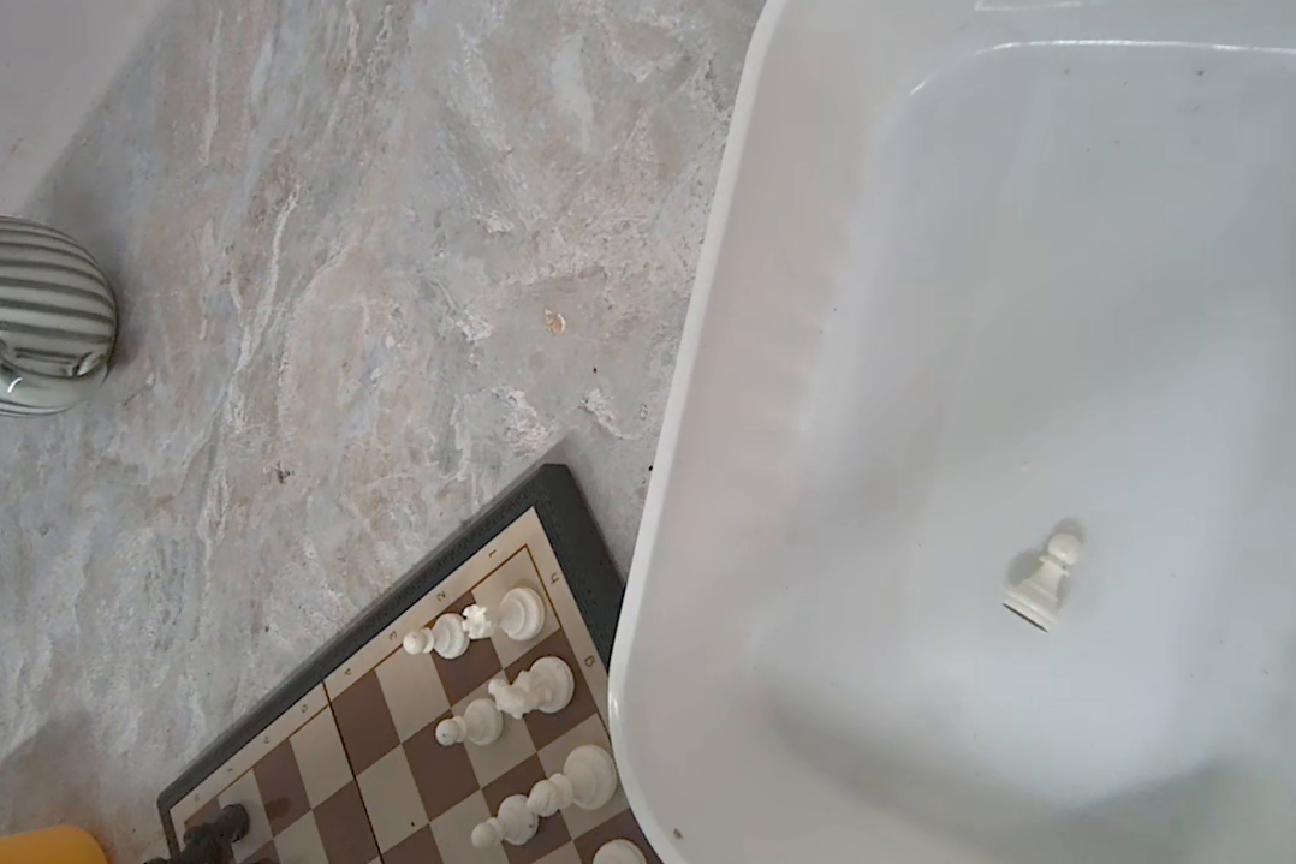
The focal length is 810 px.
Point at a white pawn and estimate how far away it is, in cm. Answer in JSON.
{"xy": [1035, 595], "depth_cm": 22.7}
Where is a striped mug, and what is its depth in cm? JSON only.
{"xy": [1, 295], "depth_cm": 41.0}
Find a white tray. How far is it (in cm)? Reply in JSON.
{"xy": [1179, 105], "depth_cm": 21.5}
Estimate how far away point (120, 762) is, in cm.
45.4
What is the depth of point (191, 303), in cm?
43.7
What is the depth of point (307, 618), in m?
0.383
